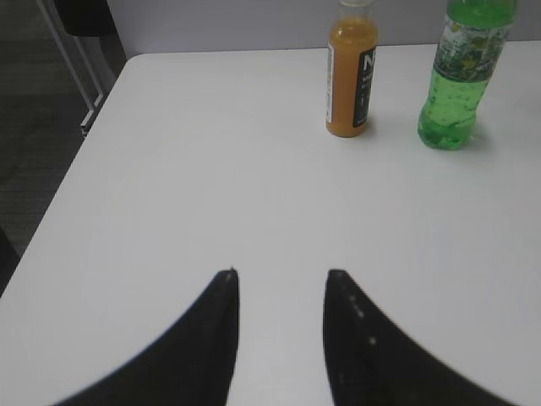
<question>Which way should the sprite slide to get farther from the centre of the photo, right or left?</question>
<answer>Right.</answer>
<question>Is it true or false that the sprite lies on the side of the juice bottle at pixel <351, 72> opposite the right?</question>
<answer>False.</answer>
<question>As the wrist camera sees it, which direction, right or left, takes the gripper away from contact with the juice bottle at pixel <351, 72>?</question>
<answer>Left.</answer>
